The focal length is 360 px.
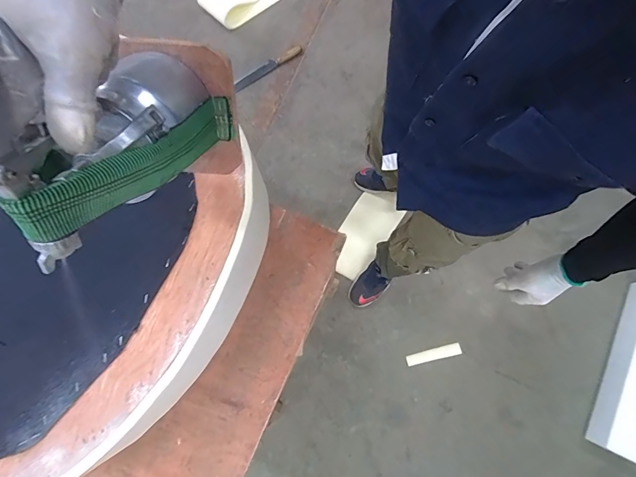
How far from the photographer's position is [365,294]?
1.30m

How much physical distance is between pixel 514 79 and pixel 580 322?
53.92 inches

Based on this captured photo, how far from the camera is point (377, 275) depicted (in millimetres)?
1256

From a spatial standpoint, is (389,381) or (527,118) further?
(389,381)

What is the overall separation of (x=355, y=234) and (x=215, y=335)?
89.0 cm

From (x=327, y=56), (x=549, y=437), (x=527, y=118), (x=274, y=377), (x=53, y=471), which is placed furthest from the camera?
(x=327, y=56)

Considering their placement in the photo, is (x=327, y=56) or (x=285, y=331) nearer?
(x=285, y=331)

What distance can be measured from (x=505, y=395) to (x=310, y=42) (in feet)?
5.29

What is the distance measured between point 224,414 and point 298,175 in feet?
3.41

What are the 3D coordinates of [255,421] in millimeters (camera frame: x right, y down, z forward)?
(-96, 280, 551)

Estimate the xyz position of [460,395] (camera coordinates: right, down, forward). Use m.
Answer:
(0.504, 0.552, 1.268)

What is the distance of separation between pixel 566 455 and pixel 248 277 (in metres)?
1.36

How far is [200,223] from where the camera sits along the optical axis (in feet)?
1.50

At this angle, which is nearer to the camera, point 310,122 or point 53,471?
point 53,471

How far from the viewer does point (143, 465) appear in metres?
0.54

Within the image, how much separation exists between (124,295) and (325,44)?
1508 mm

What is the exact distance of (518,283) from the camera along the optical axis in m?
0.62

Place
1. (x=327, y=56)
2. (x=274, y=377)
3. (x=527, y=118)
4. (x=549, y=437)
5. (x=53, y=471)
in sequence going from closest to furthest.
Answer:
(x=527, y=118) < (x=53, y=471) < (x=274, y=377) < (x=549, y=437) < (x=327, y=56)

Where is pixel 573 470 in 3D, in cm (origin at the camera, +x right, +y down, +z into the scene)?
(88.4, 80.1, 124.4)

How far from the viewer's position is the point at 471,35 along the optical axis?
9.17 inches

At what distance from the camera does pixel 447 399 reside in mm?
1268

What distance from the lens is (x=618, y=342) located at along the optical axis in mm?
1260

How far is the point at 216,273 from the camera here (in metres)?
0.44
